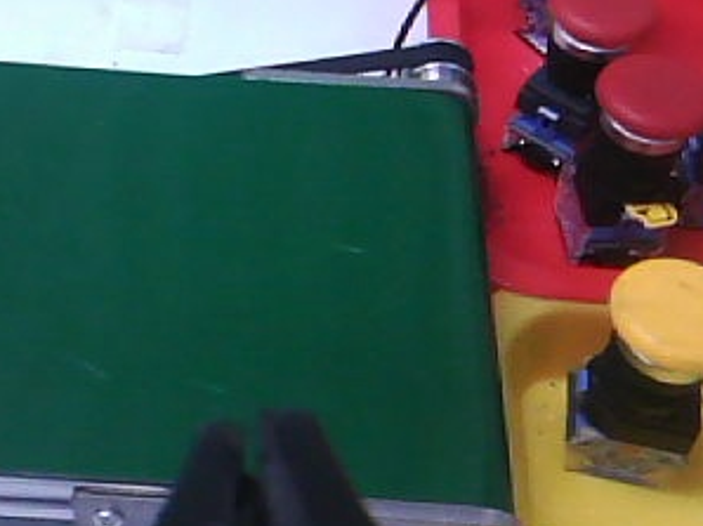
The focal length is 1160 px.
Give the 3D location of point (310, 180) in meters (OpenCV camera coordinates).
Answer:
(-0.013, -0.026, 0.359)

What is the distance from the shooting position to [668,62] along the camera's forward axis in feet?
1.30

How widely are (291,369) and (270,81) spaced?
0.11 meters

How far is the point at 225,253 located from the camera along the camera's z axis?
33.8 cm

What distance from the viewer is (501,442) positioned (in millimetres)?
312

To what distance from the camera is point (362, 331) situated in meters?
0.33

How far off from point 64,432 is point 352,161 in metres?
0.13

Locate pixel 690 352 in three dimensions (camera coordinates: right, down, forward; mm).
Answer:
(90, 24, 326)

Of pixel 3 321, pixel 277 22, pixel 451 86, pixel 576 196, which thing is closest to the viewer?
pixel 3 321

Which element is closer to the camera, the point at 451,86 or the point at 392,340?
the point at 392,340

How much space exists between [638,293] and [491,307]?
0.04 meters

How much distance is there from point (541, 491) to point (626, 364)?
0.06m

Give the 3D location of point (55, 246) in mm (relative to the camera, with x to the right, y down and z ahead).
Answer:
(-86, -5, 332)

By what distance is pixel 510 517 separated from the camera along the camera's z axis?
297 mm

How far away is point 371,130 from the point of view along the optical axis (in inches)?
14.70

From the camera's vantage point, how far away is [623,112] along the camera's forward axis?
1.253ft

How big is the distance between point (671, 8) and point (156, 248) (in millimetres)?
304

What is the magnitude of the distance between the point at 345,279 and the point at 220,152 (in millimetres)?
61

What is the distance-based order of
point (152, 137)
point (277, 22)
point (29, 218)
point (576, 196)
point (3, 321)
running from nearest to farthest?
point (3, 321), point (29, 218), point (152, 137), point (576, 196), point (277, 22)

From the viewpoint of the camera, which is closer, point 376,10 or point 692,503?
point 692,503

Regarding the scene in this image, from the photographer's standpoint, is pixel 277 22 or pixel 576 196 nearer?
pixel 576 196

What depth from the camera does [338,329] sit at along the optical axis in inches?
12.85

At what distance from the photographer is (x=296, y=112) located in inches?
14.75
